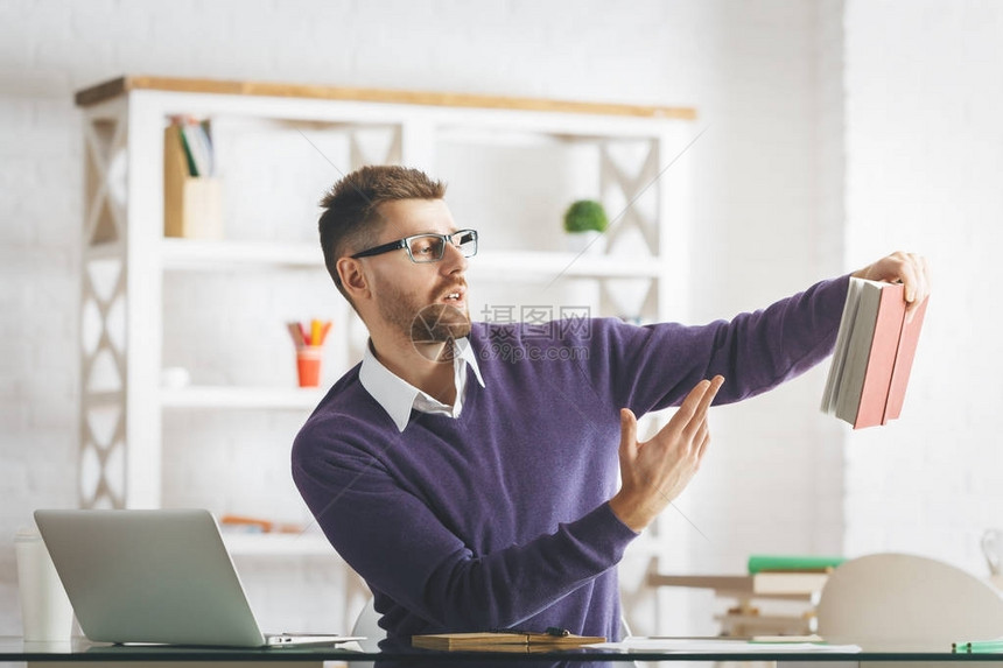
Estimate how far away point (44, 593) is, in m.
3.29
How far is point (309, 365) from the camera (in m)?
5.19
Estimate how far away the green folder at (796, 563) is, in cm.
479.8
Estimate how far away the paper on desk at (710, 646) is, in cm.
304.6
